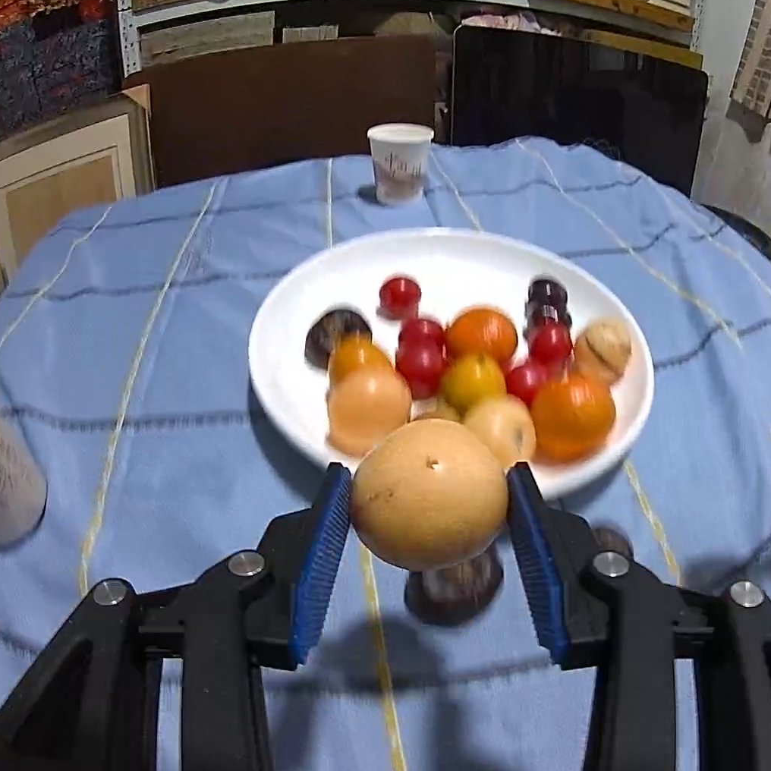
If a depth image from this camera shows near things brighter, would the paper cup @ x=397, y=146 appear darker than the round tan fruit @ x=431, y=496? Yes
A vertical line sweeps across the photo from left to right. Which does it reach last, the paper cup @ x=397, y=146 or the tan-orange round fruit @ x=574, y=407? The tan-orange round fruit
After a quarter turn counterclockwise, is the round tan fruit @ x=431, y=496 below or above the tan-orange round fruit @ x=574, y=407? Below
